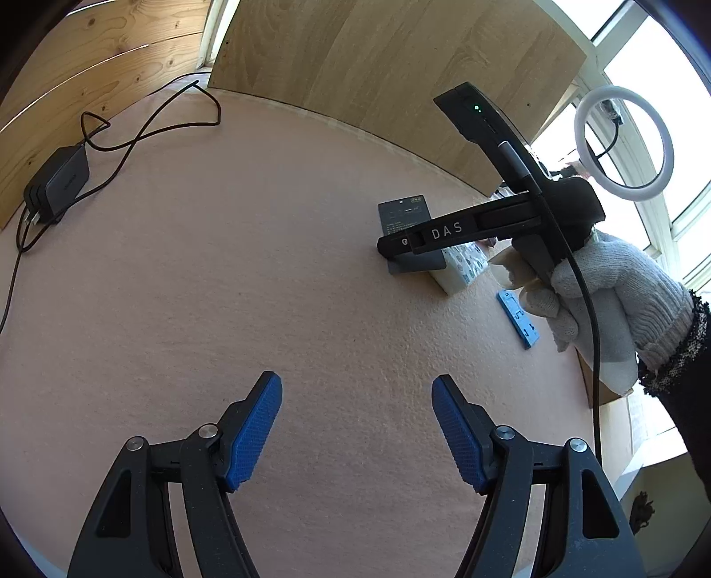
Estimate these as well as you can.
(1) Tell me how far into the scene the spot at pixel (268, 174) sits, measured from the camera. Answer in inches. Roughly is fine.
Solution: roughly 9 in
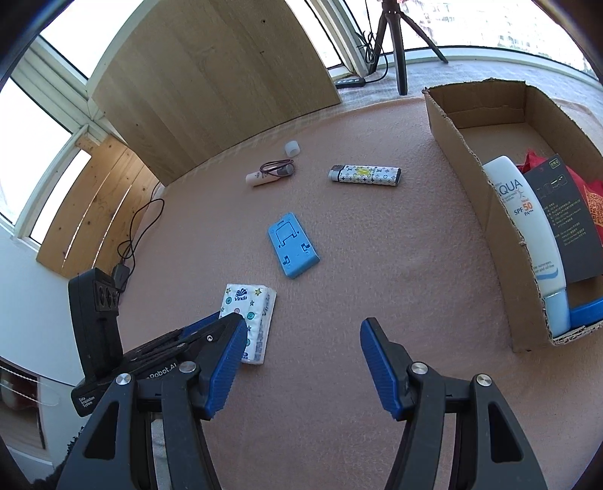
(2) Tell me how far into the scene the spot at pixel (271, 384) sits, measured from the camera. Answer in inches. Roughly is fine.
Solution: roughly 8 in
